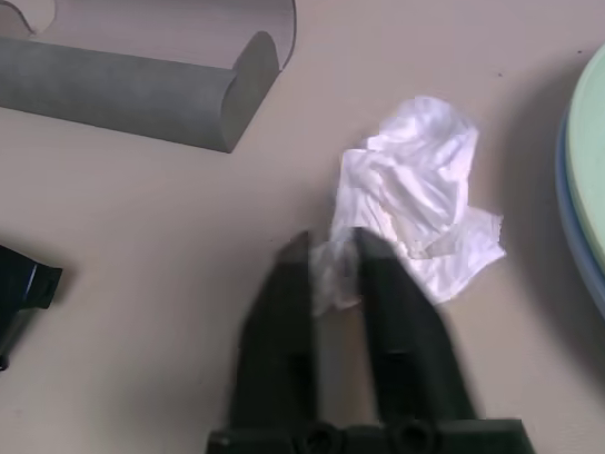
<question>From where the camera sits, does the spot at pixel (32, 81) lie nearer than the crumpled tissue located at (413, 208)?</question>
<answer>No</answer>
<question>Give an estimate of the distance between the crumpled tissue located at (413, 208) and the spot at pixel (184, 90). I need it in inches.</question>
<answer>Approx. 4.2in</answer>
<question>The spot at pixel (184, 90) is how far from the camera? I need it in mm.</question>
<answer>Approx. 174mm</answer>
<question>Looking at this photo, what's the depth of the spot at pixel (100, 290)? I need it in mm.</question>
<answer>Approx. 147mm</answer>
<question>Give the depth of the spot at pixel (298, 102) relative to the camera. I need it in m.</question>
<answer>Approx. 0.196m</answer>
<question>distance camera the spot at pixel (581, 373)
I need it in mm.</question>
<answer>Approx. 122mm</answer>
